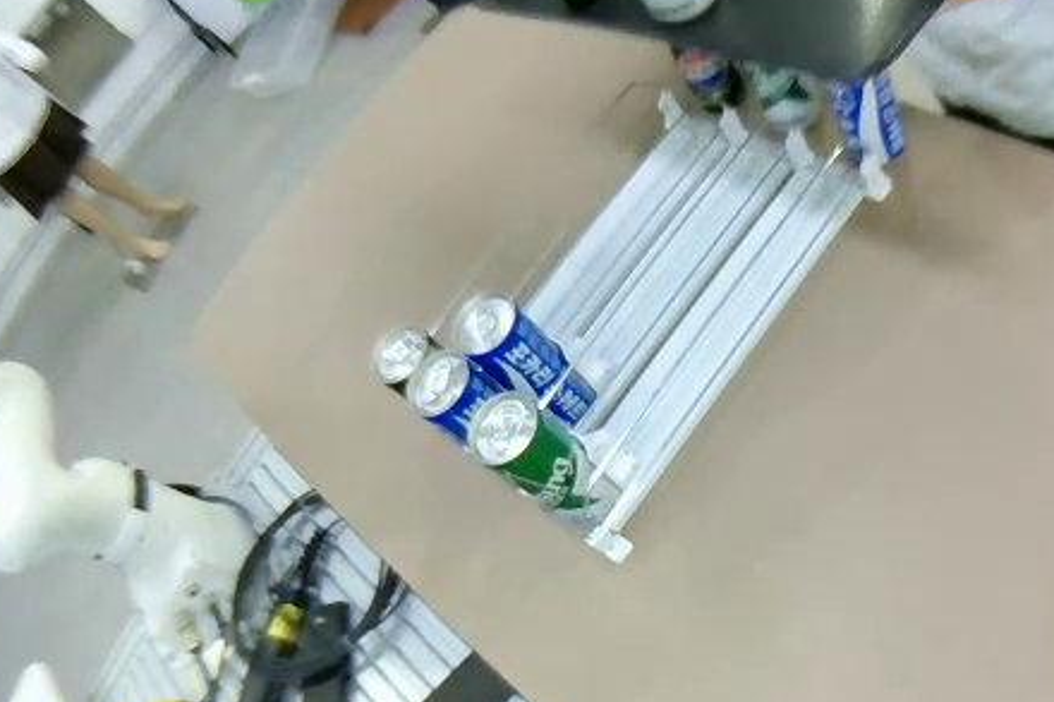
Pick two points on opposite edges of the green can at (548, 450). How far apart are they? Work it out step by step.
Actual span ~ 4.9 cm
Edge pixels: (518, 486), (567, 430)
Span in pixels = sqrt((567 - 518)**2 + (486 - 430)**2) = 74 px
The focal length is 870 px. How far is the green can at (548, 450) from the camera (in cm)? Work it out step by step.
Depth = focal length * actual span / span in pixels = 870 * 4.9 / 74 = 57.6 cm
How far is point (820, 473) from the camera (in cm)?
61.4
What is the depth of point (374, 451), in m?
0.793
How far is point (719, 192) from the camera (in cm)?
73.6
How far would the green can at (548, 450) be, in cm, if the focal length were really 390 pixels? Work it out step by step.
Depth = focal length * actual span / span in pixels = 390 * 4.9 / 74 = 25.8 cm
